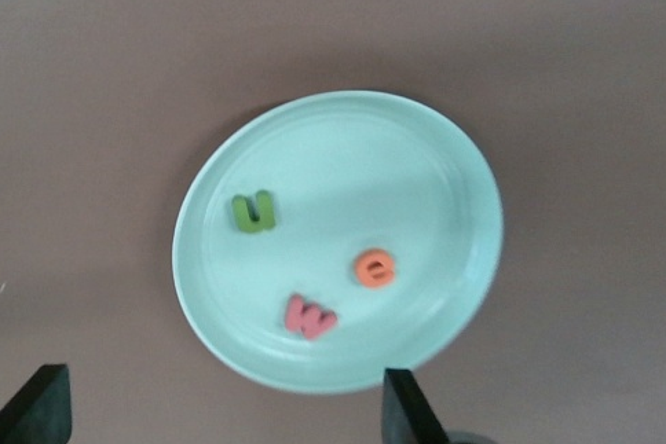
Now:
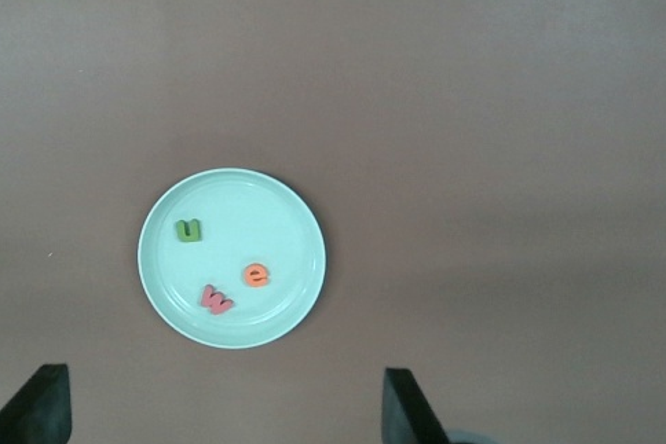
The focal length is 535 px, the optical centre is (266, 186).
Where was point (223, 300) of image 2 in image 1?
[322, 315]
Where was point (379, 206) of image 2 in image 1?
[577, 124]
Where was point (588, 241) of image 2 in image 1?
out of view
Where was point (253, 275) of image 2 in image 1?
[372, 269]
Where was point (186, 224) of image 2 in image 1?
[249, 202]
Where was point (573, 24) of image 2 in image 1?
out of view
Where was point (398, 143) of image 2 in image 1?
[618, 7]
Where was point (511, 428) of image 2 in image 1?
out of view
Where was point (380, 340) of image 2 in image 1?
[564, 330]
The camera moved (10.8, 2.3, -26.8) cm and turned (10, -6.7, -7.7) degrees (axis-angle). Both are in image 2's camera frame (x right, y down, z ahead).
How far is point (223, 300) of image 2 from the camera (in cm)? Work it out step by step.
Match in image 1: (322, 315)
Lens distortion: small
With the camera's turn undone = (322, 315) rotated by (-10, 6.7, 7.7) degrees = (366, 434)
Parallax in x = 366 - 223 = 143 px
Pixels from centre = 366 - 266 = 100 px
Depth = (focal length · move right - pixels from centre · move ahead) / parallax = (535 · 10.8 - 100 · (-26.8)) / 143 = (5778 - (-2680)) / 143 = 8458 / 143 = 59.1 cm
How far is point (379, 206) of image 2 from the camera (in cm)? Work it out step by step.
Match in image 1: (577, 124)
Lens distortion: small
With the camera's turn undone = (577, 124) rotated by (-10, 6.7, 7.7) degrees = (668, 266)
Parallax in x = 668 - 379 = 289 px
Pixels from centre = 668 - 266 = 402 px
Depth = (focal length · move right - pixels from centre · move ahead) / parallax = (535 · 10.8 - 402 · (-26.8)) / 289 = (5778 - (-10773.6)) / 289 = 16551.6 / 289 = 57.3 cm
